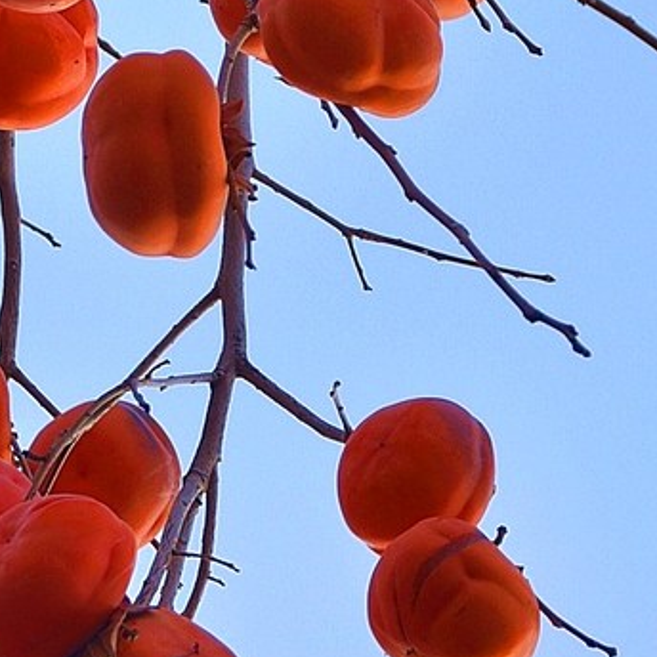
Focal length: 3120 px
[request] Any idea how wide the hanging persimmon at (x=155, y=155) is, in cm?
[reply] 4.4 cm.
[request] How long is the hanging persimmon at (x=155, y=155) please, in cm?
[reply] 6.4 cm.
